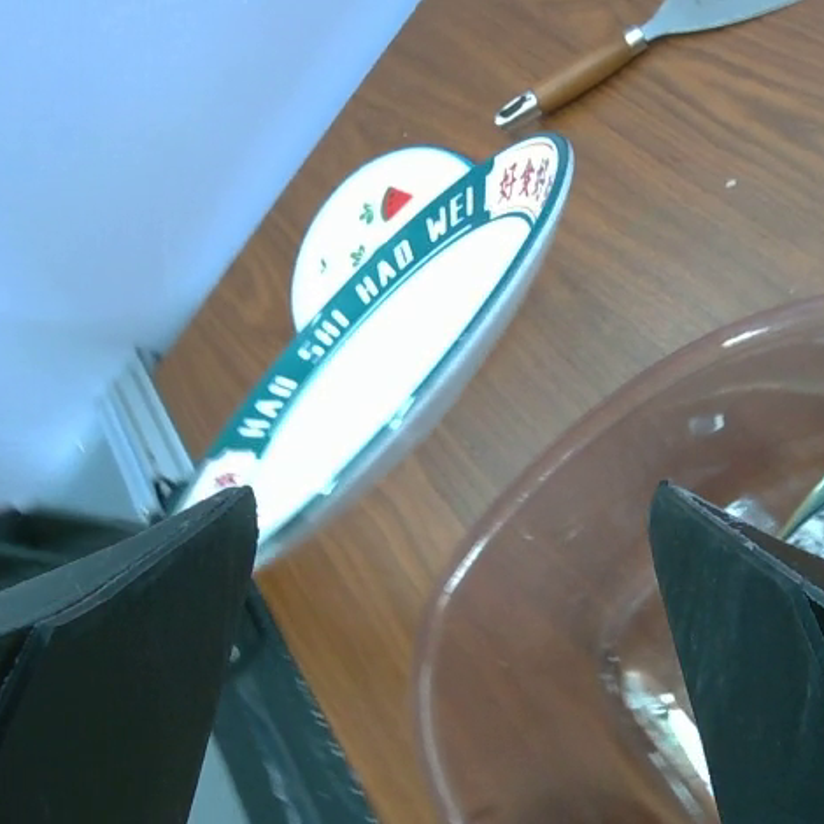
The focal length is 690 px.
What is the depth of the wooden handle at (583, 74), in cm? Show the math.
Actual size: about 8.6 cm
Edge pixels: (538, 102), (643, 38)
Size in pixels = sqrt((643 - 538)^2 + (102 - 38)^2) = 123 px
Depth = focal length * actual size / size in pixels = 690 * 8.6 / 123 = 48.2 cm
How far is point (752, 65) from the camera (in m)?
0.463
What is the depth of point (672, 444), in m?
0.324
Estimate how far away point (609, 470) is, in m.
0.322
